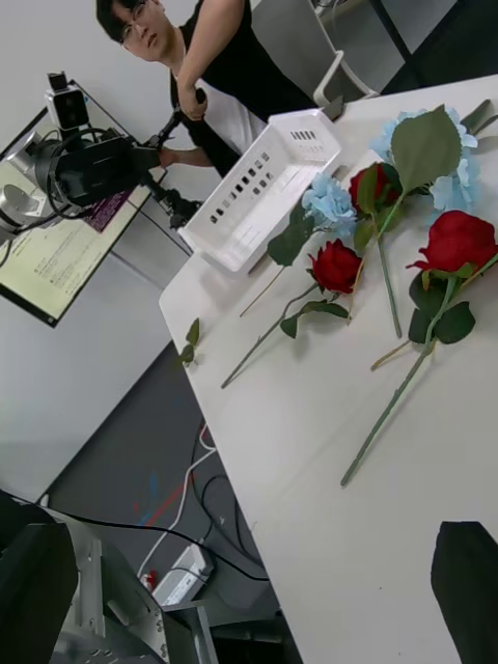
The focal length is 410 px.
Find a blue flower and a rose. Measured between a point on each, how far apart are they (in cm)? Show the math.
Blue flower: pixel (327, 201), depth ≈ 59.8 cm
Rose: pixel (336, 266), depth ≈ 57.0 cm
Difference across the image ≈ 10.0 cm
Depth difference = 59.8 - 57.0 = 2.8 cm
Total distance = √(difference across the image² + depth difference²) = √(10.0² + 2.8²) = 10.4 cm
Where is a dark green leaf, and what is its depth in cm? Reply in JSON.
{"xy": [431, 146], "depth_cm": 44.1}
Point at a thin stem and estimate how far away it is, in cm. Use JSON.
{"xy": [233, 369], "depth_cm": 71.7}
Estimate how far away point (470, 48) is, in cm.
224.4
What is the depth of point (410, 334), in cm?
46.3
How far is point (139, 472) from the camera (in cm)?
226.0
